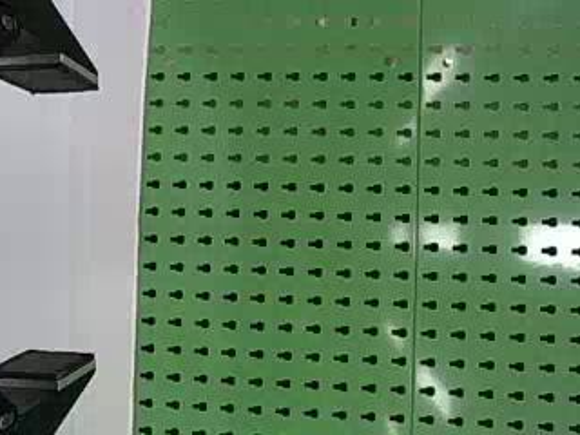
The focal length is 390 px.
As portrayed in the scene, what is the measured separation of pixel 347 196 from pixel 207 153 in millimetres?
269

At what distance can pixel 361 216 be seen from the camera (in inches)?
27.85

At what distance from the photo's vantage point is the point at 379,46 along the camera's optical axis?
0.71 m

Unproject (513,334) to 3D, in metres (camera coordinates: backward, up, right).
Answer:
(-0.680, -0.202, 0.385)

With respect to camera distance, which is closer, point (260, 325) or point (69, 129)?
point (69, 129)

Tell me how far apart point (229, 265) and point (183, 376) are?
0.24 m

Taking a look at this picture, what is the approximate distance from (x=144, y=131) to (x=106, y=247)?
227 mm

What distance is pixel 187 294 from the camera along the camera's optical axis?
2.522 feet

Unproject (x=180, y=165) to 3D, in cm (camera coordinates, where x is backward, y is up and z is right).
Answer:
(-72.5, 9.6, -20.5)

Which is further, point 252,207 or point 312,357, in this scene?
point 312,357

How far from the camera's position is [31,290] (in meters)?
0.62

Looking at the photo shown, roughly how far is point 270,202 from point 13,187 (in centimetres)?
42.8

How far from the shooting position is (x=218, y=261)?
2.508 ft

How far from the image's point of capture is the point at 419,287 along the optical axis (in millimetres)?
702

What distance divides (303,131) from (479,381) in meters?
0.54

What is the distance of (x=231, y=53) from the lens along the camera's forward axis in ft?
2.38

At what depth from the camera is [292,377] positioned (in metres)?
0.76

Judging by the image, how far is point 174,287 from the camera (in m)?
0.77

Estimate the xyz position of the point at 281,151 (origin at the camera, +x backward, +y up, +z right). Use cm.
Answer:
(-71.7, 12.1, -1.6)

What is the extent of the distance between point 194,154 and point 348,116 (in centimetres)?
29.1

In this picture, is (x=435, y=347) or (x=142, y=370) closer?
(x=435, y=347)
